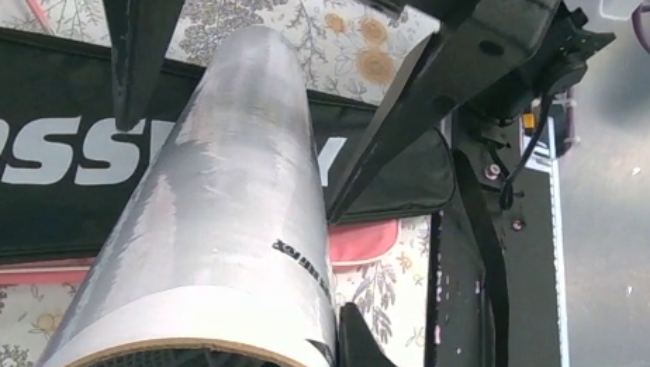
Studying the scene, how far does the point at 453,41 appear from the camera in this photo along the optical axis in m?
0.173

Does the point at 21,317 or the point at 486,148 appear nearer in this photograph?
the point at 21,317

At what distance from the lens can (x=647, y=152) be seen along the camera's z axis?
0.654 meters

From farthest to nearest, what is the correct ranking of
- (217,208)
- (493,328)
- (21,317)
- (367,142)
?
(493,328) → (21,317) → (367,142) → (217,208)

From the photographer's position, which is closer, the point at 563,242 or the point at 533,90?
the point at 533,90

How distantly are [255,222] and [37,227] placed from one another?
288mm

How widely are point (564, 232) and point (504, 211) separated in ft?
0.230

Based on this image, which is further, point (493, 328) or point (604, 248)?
point (604, 248)

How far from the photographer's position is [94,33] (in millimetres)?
490

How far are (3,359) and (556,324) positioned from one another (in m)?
0.424

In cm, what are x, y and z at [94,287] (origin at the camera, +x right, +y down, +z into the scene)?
(-4.3, 1.9, 11.2)

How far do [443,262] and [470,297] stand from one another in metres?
0.037

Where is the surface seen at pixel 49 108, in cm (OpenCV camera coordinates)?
(-18.3, -4.9, 41.2)

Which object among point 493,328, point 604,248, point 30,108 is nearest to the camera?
point 30,108

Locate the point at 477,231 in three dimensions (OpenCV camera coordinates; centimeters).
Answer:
(13.3, 4.2, 52.2)

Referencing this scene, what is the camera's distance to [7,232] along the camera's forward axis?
1.167ft

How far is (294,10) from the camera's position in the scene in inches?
22.46

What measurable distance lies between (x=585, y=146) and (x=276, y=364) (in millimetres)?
601

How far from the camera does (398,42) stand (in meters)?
0.598

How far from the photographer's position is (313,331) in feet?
0.342

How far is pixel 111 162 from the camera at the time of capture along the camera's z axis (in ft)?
1.340

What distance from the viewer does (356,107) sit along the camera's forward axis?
0.514m

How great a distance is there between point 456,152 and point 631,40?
345mm
